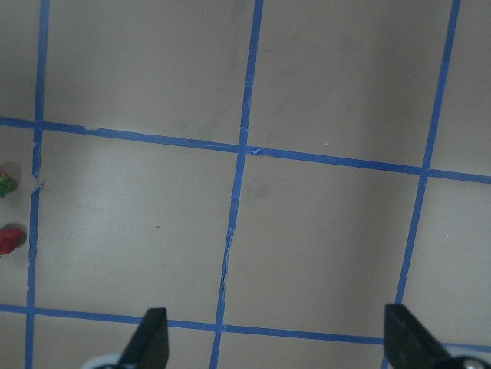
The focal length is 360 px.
> Which way should the end effector shift to line up with the red strawberry at column 11, row 237, left or right?
left
> How far must the jaws travel forward to reach the level of the red strawberry at column 11, row 237 in millimeters?
258
